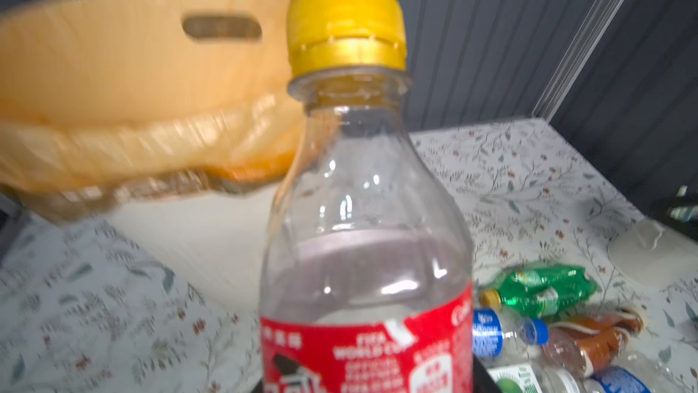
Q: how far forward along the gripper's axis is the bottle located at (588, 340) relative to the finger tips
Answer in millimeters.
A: 148 millimeters
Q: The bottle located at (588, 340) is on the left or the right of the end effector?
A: right
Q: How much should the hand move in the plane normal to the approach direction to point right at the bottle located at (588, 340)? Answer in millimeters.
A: 258 millimeters to the right; 195 millimeters down
